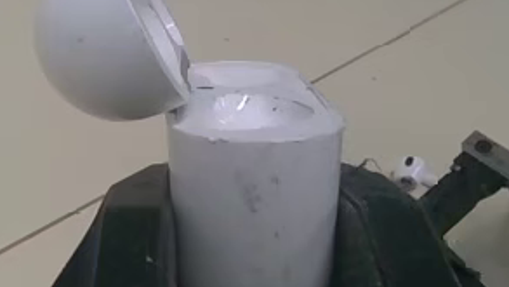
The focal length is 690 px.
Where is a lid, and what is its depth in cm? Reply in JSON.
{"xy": [112, 54], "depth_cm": 7.5}
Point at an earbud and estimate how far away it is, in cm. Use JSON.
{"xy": [409, 173], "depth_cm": 33.0}
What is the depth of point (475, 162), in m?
0.246
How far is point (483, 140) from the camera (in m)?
0.251
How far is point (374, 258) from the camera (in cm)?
6.9
